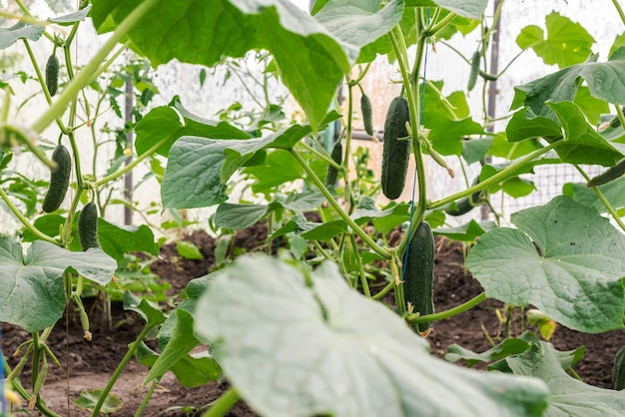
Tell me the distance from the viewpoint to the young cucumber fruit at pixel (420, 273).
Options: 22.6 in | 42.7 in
42.7 in
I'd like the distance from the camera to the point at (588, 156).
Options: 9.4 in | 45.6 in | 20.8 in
45.6 in
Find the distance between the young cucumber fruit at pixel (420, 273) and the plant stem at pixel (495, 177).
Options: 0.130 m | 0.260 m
0.130 m
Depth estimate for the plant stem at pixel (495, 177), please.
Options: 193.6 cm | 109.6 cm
109.6 cm
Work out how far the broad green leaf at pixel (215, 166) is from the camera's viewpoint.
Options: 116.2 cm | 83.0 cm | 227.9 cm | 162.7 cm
116.2 cm
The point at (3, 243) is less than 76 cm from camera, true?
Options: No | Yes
No
